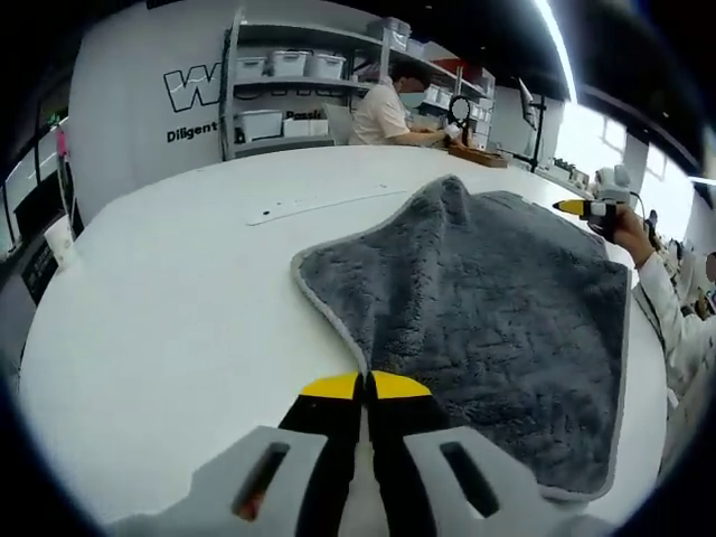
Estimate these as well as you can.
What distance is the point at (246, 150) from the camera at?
74.8 in
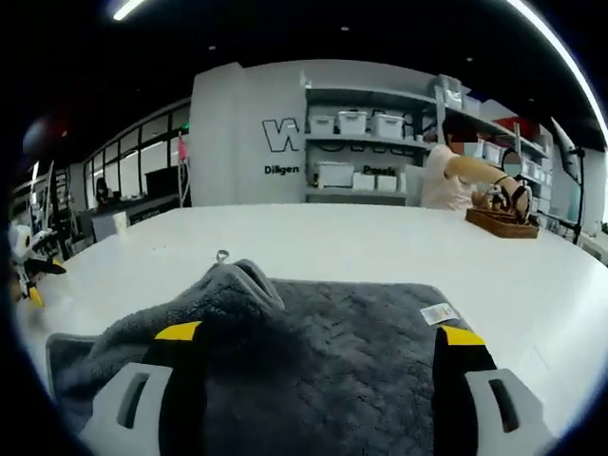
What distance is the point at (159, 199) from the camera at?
79.5 in
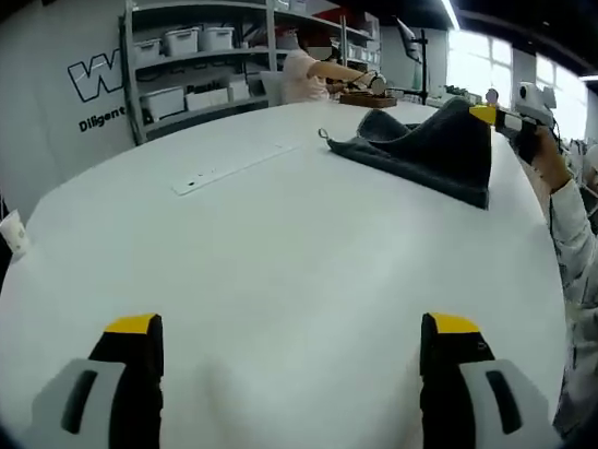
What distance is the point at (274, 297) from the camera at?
7.4 in
